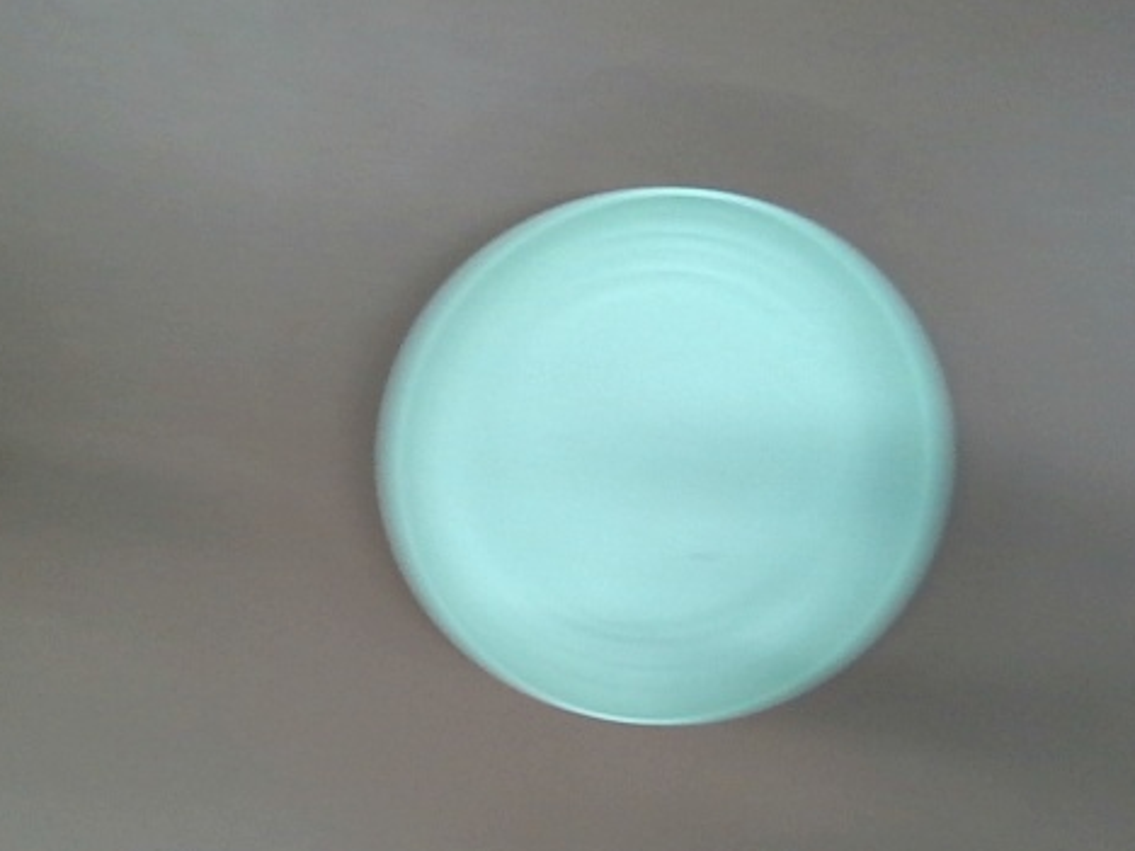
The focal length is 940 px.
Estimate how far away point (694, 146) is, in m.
0.370
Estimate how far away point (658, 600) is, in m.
0.423
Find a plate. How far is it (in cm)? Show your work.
Pixel: (663, 452)
Opposite edges: (642, 720), (687, 189)
Span in the image = √((687 - 642)² + (720 - 189)²) = 533 px
Real span ≈ 22.9 cm
Depth = focal length · real span / span in the image = 940 · 22.9 / 533 = 40.4 cm
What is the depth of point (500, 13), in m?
0.361
